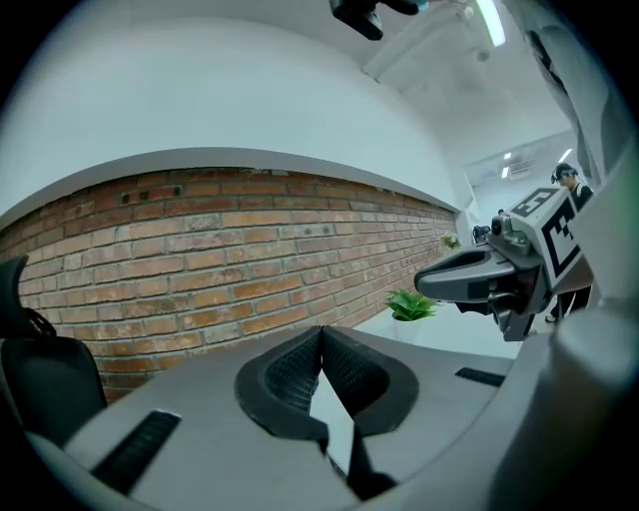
Measured from the camera, point x=212, y=273 is 408 millimetres away.
Ranking point x=245, y=182 and point x=308, y=202 by depth, the farther comes out as point x=308, y=202.
The image puts point x=267, y=239 at a depth of 505 millimetres.
From where the picture was taken, point x=337, y=132 is about 528 millimetres away.
In this image, the depth of point x=331, y=186 is roughly 668 millimetres.
Along the camera's viewing axis, point x=428, y=239 is 1155 millimetres out.
